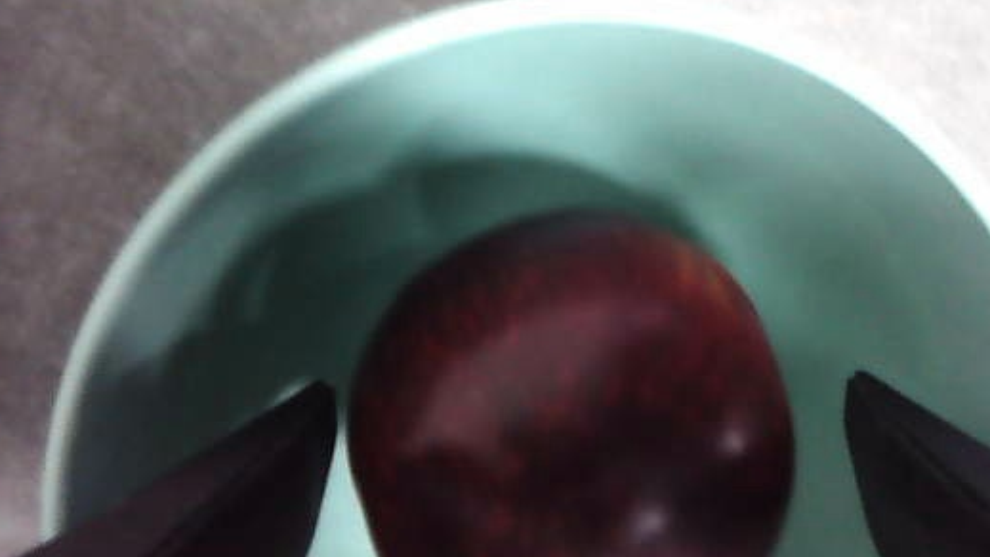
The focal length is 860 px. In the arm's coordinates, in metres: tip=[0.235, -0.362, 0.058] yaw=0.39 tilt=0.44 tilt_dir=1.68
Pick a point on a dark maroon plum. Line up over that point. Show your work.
Dark maroon plum: at (571, 433)
Going straight down, the gripper lands at: (601, 401)
Gap right in the image ≈ -0.007 m
Gap up in the image ≈ 0.001 m
Image right, in the arm's axes = (cos(yaw), sin(yaw)) = (cos(0.39), sin(0.39)) = (0.925, 0.380)
Image up, in the arm's axes = (-sin(yaw), cos(yaw)) = (-0.380, 0.925)
Move = gap right × image right + gap up × image up = -0.007 × (0.925, 0.380) + 0.001 × (-0.380, 0.925) = (-0.007, -0.002) m
Goal = tip + move = (0.235, -0.362) + (-0.007, -0.002) = (0.228, -0.364) m
Distance to move = √((-0.007)² + (-0.002)²) = 0.007 m
Lined up already (within 0.02 m)? 0.007 < 0.02, so yes
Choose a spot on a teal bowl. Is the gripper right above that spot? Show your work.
Teal bowl: at (599, 98)
Going straight down, the gripper lands at: (601, 401)
Gap right in the image ≈ -0.001 m
Gap up in the image ≈ 0.043 m
Image right, in the arm's axes = (cos(yaw), sin(yaw)) = (cos(0.39), sin(0.39)) = (0.925, 0.380)
Image up, in the arm's axes = (-sin(yaw), cos(yaw)) = (-0.380, 0.925)
Move = gap right × image right + gap up × image up = -0.001 × (0.925, 0.380) + 0.043 × (-0.380, 0.925) = (-0.017, 0.039) m
Goal = tip + move = (0.235, -0.362) + (-0.017, 0.039) = (0.218, -0.323) m
Distance to move = √((-0.017)² + 0.039²) = 0.043 m
Lined up (within 0.02 m)? 0.043 ≥ 0.02, so no
